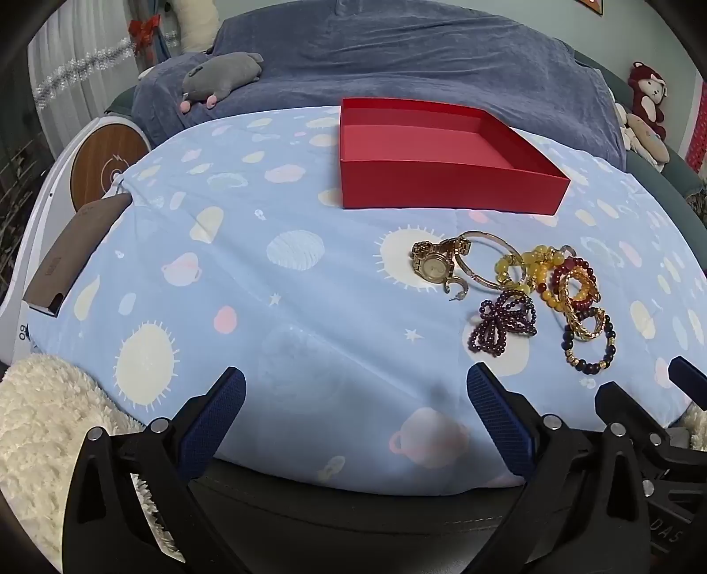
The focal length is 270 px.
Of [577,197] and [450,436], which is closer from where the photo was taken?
[450,436]

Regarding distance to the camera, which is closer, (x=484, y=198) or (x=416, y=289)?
(x=416, y=289)

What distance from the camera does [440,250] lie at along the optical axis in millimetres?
194

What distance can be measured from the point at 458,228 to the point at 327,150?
20.5cm

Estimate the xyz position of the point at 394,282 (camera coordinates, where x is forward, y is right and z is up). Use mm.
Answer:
(188, 28, 3)

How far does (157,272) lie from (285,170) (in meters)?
0.183

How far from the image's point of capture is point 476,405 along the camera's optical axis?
101 millimetres

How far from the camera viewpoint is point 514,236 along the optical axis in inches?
8.58

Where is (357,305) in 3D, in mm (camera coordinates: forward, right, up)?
(177, 2, -12)

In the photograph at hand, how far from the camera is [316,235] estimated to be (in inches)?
8.62

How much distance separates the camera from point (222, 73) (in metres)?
0.772

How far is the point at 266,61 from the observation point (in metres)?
0.989

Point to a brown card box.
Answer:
(75, 256)

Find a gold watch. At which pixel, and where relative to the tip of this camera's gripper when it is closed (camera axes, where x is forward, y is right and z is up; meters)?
(431, 261), offset (0.054, 0.054, 0.053)

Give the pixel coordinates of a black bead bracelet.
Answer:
(590,349)

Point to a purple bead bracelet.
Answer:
(506,325)

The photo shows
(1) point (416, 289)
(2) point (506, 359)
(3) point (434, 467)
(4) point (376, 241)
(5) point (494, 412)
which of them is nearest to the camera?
(5) point (494, 412)

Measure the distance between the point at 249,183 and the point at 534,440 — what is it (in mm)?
323

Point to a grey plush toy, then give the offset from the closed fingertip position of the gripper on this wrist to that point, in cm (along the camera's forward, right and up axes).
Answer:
[221, 75], offset (64.2, -55.1, 91.3)

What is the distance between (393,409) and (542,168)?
12.31 inches

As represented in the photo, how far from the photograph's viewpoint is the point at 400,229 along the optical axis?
0.728 ft

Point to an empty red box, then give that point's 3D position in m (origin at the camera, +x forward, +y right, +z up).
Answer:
[442, 186], at (0.220, 0.078, 0.089)

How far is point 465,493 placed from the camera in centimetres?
10.5
